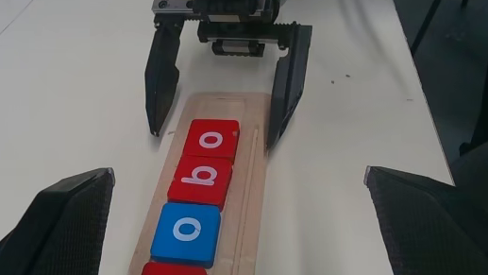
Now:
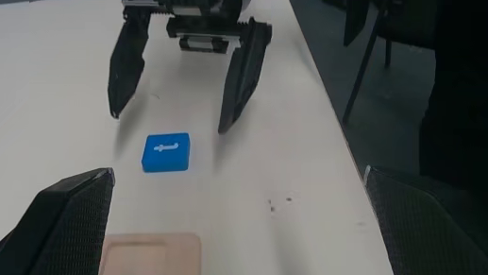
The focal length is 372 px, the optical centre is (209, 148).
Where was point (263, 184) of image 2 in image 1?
[323, 80]
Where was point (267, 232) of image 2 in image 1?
[324, 116]
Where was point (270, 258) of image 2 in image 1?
[325, 134]
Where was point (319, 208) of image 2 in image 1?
[372, 100]
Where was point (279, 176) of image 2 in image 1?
[338, 74]
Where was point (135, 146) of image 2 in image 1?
hidden
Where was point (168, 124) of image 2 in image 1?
hidden
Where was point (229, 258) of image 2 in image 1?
[290, 131]
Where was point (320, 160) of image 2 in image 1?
[377, 63]
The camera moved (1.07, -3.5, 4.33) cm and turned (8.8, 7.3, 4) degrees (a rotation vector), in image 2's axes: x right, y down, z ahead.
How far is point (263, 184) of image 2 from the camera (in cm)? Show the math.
Same point in image 1: (323, 80)
Lens distortion: small
Corrected for the turn = (323, 80) rotated by (-8.8, -7.3, -4) degrees = (269, 133)
Parallax in y = 133 − 184 = -51 px
Pixels from centre = 133 − 148 = -15 px
Depth = (focal length × move down − pixels from centre × move ahead) ÷ parallax = (372 × (-3.5) − (-15) × 4.33) ÷ (-51) = (-1302 − (-64.95)) ÷ (-51) = -1237.05 ÷ (-51) = 24.3 cm
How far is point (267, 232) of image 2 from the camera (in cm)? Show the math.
Same point in image 1: (324, 116)
Lens distortion: small
Corrected for the turn = (324, 116) rotated by (-8.8, -7.3, -4) degrees = (273, 167)
Parallax in y = 167 − 232 = -65 px
Pixels from centre = 167 − 148 = 19 px
Depth = (focal length × move down − pixels from centre × move ahead) ÷ parallax = (372 × (-3.5) − 19 × 4.33) ÷ (-65) = (-1302 − 82.27) ÷ (-65) = -1384.27 ÷ (-65) = 21.3 cm
